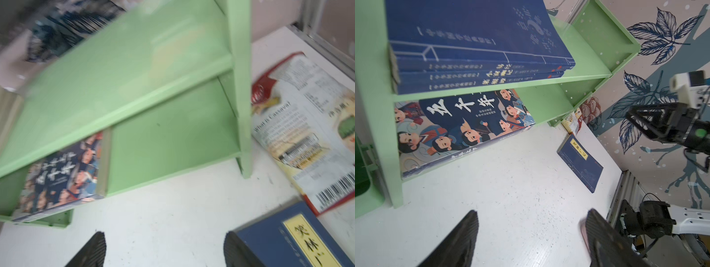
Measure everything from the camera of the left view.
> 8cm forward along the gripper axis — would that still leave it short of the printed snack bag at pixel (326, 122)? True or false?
True
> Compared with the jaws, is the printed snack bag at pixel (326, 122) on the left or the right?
Right
